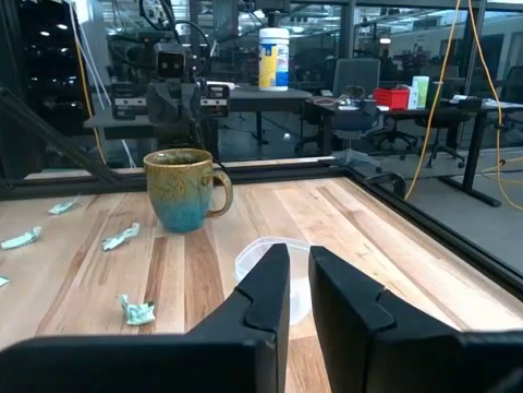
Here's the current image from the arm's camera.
Q1. Check the distance from my fingertips to the mug. In cm, please. Tell me briefly.
A1. approx 40.7 cm

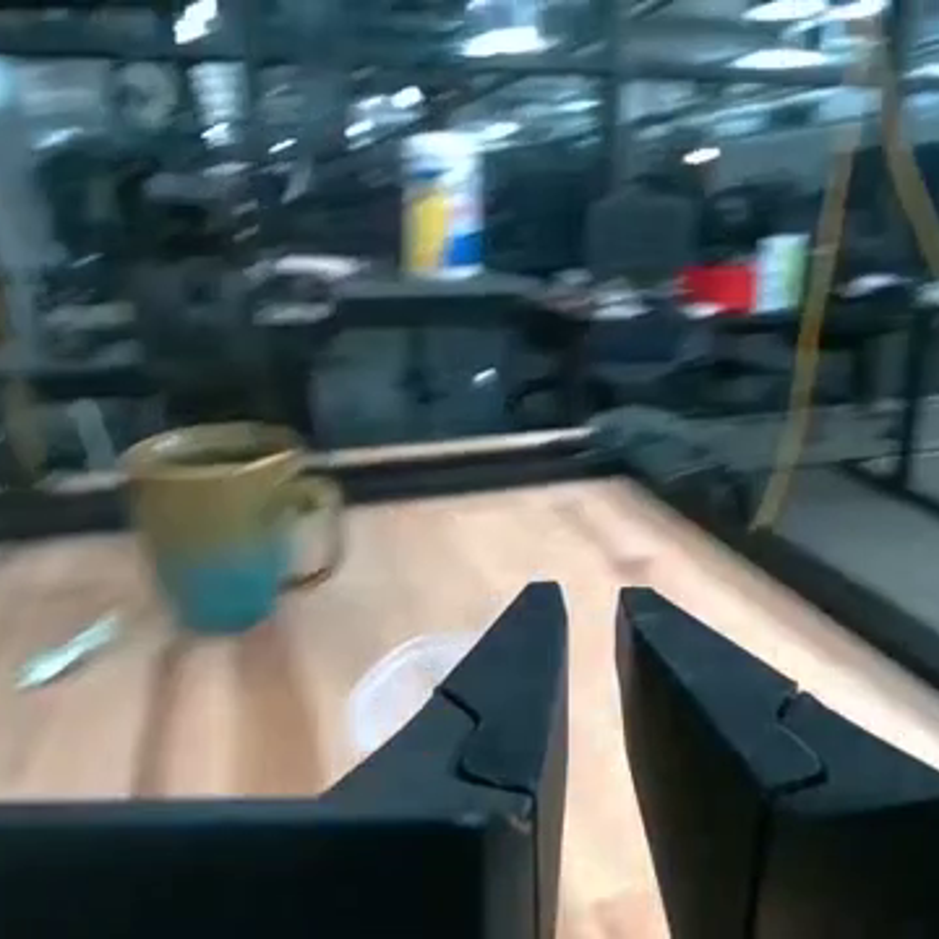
Q2. Check the distance from my fingertips to the mug. In cm, please. Tell me briefly.
A2. approx 42.1 cm

